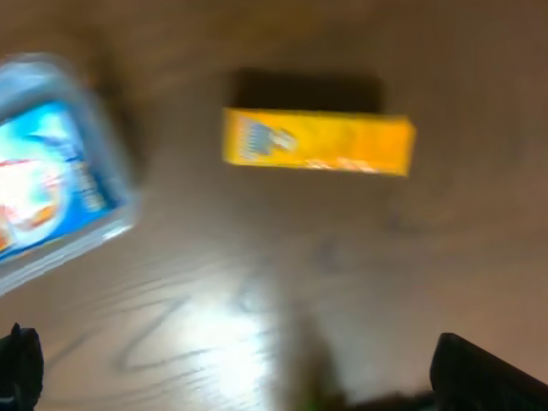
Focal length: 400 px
Determine whether the yellow box at (x=276, y=138) is narrower than 0.07 m. True or false?
true

real length of the yellow box at (x=276, y=138)?
roughly 0.144 m

Please report the distance between the lens and the yellow box at (x=276, y=138).
roughly 0.302 m

